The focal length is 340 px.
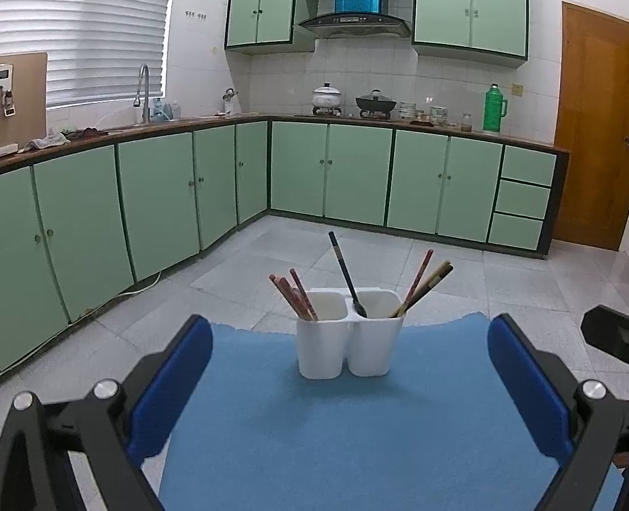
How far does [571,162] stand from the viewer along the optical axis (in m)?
2.142

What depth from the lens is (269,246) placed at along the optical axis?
221.4 centimetres

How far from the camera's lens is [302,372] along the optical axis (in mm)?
496

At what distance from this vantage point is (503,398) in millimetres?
437

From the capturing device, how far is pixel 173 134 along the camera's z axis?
1.573 m

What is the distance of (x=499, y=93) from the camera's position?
1.810 meters

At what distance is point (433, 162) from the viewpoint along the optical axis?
82.57 inches

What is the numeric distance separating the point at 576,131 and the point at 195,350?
3.048m

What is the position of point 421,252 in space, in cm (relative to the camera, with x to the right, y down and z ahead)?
(69.0, -1.1, 215.3)

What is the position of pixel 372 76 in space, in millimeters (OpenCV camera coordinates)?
(459, -1477, 2531)

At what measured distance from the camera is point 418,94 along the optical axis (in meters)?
2.444

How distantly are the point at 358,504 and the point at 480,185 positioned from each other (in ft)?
7.014

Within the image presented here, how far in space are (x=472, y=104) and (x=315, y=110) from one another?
1.266 m

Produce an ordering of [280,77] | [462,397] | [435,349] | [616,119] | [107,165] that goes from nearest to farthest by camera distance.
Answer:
[462,397] → [435,349] → [107,165] → [616,119] → [280,77]

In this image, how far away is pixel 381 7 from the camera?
2086 millimetres

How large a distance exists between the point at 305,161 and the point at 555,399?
8.240 feet

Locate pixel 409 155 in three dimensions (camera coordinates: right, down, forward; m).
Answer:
(0.630, -0.662, 2.146)

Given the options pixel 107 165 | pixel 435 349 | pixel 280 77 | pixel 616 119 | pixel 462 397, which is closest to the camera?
pixel 462 397

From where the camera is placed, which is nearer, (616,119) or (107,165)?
(107,165)

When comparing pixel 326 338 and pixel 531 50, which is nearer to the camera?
pixel 326 338

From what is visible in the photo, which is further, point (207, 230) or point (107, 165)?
point (207, 230)

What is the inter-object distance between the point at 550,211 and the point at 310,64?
229.9 centimetres

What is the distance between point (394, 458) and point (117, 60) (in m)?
2.318
